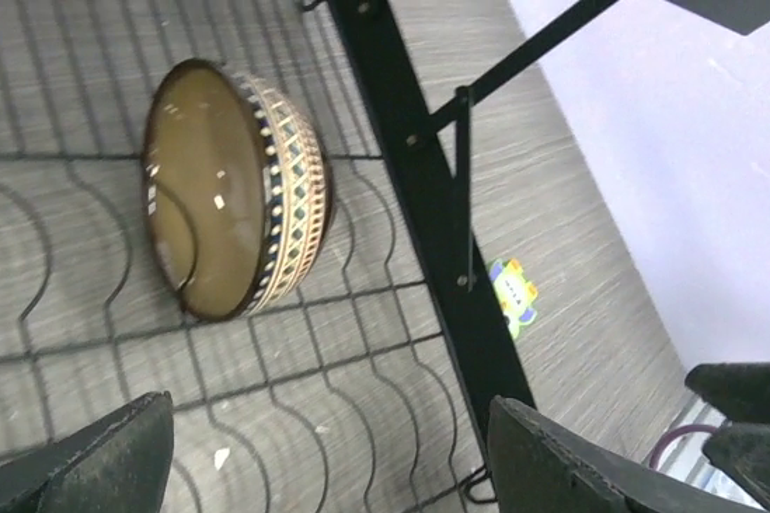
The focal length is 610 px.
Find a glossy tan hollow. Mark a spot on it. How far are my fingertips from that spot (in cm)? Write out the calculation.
Where the fingertips would meet: at (329, 413), depth ≈ 14.9 cm
Glossy tan hollow: at (222, 213), depth ≈ 29.9 cm
Ahead = object depth − fingertip depth = 29.9 − 14.9 = 15.0 cm
Right of the fingertips ≈ -5.5 cm
Down from the fingertips ≈ -8.0 cm
Straight-line distance = √(ahead² + right² + down²) = √(15.0² + (-5.5)² + (-8.0)²) = 17.9 cm
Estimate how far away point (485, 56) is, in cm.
57.5
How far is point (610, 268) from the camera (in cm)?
60.6
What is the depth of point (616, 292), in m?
0.60
